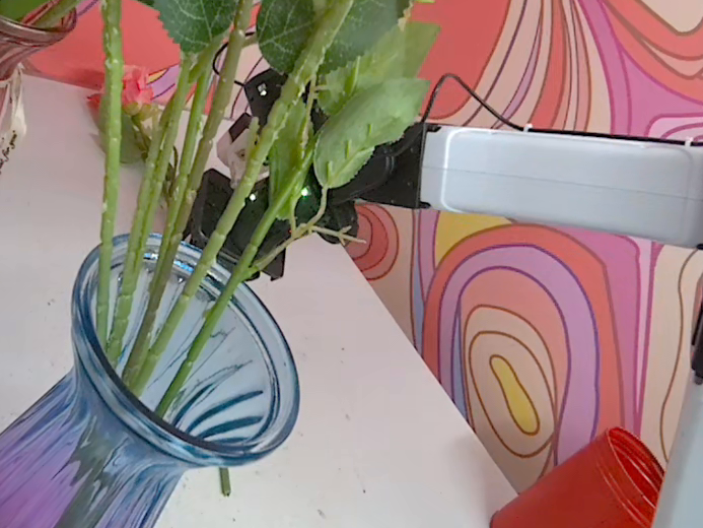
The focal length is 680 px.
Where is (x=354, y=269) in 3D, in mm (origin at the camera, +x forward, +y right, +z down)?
(921, -1, 3)

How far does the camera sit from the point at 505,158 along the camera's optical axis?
1.554 ft

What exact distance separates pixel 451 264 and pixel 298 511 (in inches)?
17.47

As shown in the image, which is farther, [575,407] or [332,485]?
[575,407]

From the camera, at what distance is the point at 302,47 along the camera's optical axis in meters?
0.214

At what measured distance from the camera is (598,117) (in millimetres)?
821

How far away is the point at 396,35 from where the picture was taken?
0.229 meters

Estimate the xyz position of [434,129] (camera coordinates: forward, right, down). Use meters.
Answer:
(0.489, 0.056, -0.091)

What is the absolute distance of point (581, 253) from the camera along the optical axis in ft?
2.737

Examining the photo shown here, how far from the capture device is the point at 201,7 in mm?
198

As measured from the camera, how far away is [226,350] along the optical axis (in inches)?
11.67

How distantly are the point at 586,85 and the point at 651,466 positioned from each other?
39.4 cm

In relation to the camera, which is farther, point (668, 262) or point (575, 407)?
point (575, 407)

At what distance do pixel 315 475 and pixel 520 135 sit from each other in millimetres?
318

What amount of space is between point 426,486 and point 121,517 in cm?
47.3

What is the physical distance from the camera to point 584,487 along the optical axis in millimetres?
669

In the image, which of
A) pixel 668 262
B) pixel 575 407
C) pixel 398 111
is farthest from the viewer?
pixel 575 407
